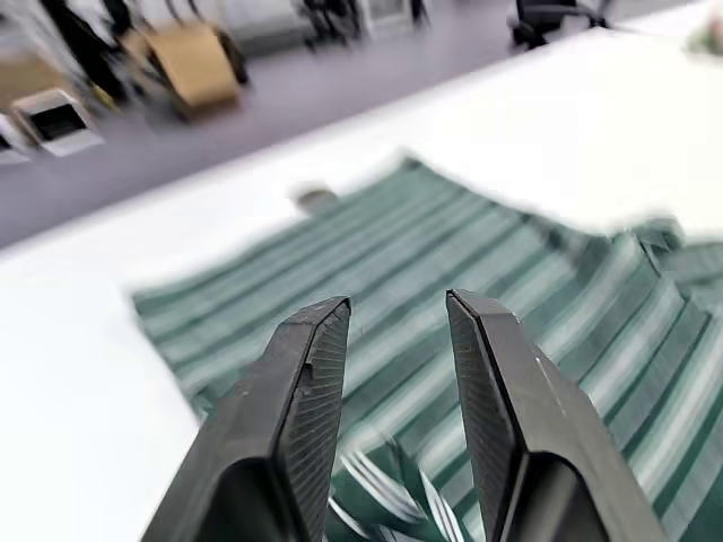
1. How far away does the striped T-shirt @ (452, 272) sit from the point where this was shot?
Somewhere near 28.5 centimetres.
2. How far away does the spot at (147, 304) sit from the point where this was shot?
Somewhere near 30.6 centimetres.
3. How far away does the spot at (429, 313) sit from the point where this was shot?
Somewhere near 26.0 centimetres.
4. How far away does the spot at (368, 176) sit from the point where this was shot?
Somewhere near 40.7 centimetres.
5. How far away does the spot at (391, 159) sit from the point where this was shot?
Somewhere near 42.9 centimetres.
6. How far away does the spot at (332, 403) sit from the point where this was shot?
Somewhere near 7.9 centimetres.
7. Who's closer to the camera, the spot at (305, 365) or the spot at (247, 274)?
The closer one is the spot at (305, 365).
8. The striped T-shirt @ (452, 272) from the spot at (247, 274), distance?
I'd say 18.5 centimetres.
